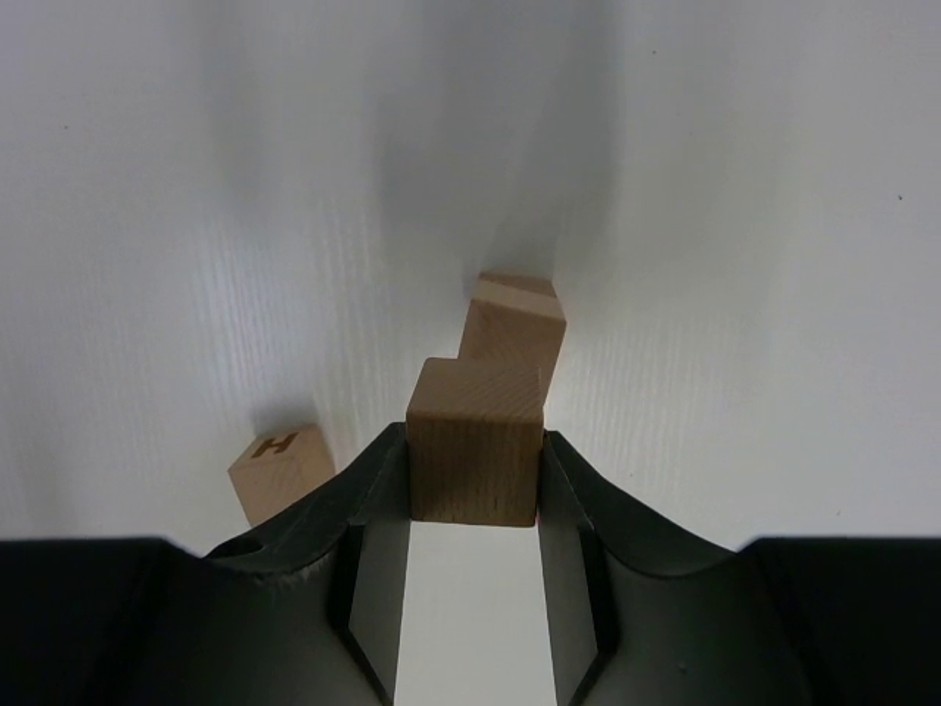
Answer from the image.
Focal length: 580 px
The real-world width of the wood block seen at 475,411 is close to 2.9 cm.
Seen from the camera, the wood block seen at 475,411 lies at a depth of 12.6 cm.
